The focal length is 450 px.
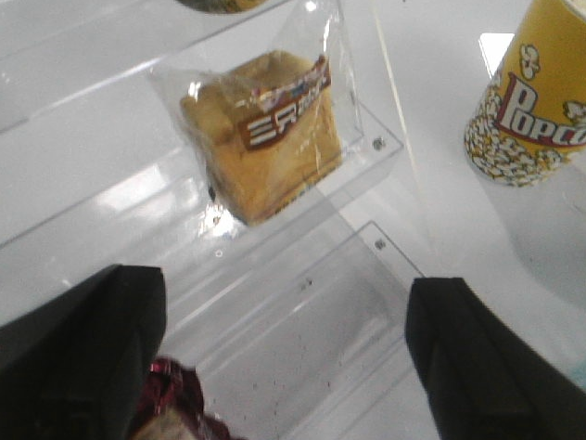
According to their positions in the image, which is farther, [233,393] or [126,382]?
[233,393]

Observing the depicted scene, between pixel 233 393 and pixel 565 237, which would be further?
pixel 565 237

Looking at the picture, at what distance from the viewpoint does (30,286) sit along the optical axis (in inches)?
13.65

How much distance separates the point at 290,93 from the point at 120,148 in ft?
0.809

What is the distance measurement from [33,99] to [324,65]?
1.089 feet

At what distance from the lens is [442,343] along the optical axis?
0.087 metres

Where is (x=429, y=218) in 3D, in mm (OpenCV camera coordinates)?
(121, -1, 402)

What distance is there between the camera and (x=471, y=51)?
50.2cm

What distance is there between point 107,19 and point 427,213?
1.274 ft

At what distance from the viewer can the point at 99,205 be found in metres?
0.382

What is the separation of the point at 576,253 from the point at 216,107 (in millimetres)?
346

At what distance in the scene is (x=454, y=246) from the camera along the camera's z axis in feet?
1.284

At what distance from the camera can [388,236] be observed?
38.9cm

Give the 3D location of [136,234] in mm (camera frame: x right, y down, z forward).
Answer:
(-127, 12, 373)

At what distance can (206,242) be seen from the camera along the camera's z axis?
375mm

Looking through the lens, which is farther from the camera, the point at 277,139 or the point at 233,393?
the point at 233,393

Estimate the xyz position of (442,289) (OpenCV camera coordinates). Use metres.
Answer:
(0.033, 0.015, 0.102)

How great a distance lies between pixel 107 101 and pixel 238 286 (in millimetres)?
224

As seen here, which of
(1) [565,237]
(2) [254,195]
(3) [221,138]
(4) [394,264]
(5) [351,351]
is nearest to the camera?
(3) [221,138]

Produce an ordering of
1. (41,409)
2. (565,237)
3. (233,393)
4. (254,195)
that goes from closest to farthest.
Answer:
(41,409)
(254,195)
(233,393)
(565,237)

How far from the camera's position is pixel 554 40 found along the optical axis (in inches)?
11.60

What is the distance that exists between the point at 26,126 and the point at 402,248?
0.351 metres

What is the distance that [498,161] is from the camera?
0.403 meters
